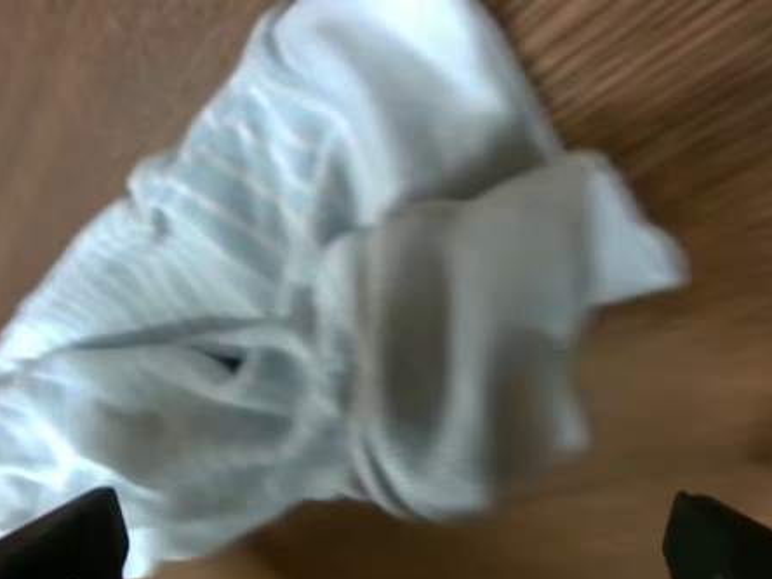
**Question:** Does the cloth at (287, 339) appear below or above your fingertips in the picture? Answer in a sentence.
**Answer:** The cloth at (287, 339) appears above the fingertips in the picture.

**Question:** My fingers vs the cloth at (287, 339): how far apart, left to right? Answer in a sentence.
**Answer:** The off-center distance of the cloth at (287, 339) from the gripper centerline is 1.2 in to the left.

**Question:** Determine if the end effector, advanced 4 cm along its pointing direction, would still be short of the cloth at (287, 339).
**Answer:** Yep

